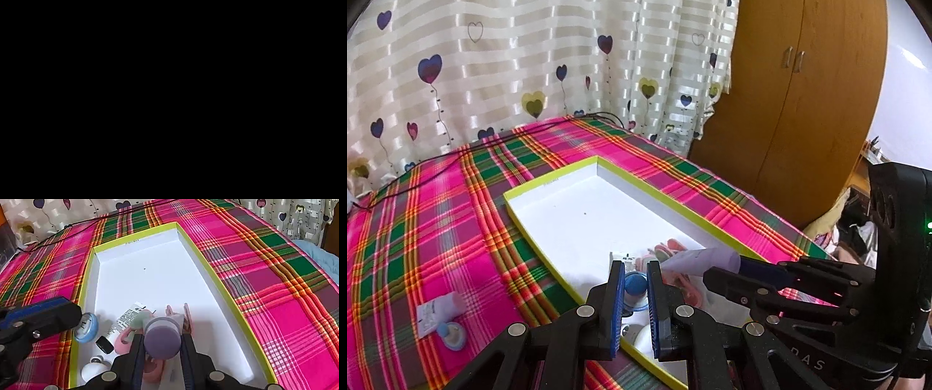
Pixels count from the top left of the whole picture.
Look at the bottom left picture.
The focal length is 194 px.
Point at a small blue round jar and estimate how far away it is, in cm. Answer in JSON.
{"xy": [87, 326], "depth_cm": 15.4}
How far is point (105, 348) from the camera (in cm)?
18.1
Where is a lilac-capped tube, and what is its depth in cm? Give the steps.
Pixel: (162, 338)
Edges: (144, 337), (180, 337)
Apparent size = 180 - 144 = 36 px
Physical size ≈ 2.2 cm
Depth = focal length × physical size / apparent size = 194 × 2.2 / 36 = 11.9 cm
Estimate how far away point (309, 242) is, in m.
0.645
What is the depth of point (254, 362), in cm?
13.4
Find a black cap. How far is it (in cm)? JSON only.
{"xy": [104, 345], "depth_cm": 18.1}
